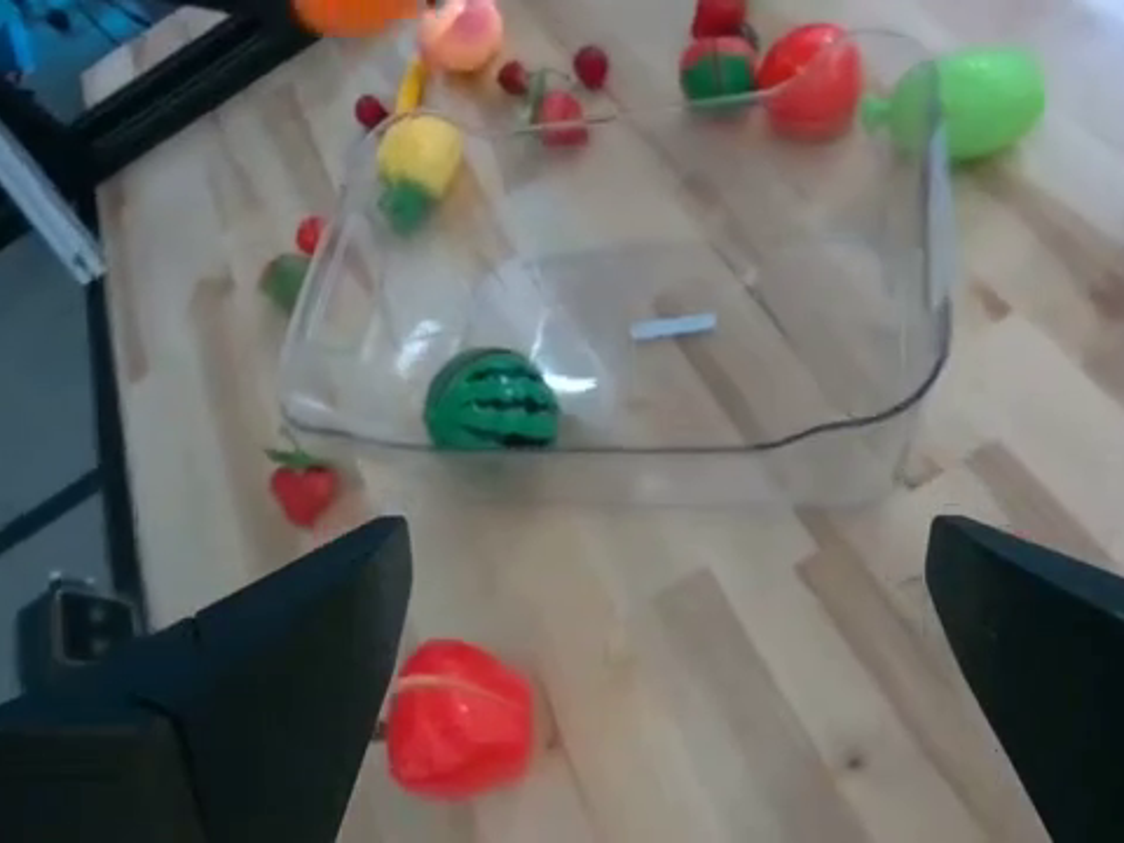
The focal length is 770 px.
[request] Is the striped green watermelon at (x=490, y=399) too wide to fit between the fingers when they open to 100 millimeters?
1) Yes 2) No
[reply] 2)
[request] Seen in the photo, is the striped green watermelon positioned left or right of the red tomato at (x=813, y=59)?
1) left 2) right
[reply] 1)
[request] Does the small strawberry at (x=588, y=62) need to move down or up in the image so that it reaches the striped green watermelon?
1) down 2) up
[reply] 1)
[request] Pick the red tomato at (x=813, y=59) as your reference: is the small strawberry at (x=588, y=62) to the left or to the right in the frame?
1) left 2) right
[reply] 1)
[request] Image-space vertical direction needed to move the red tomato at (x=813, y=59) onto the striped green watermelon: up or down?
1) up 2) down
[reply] 2)
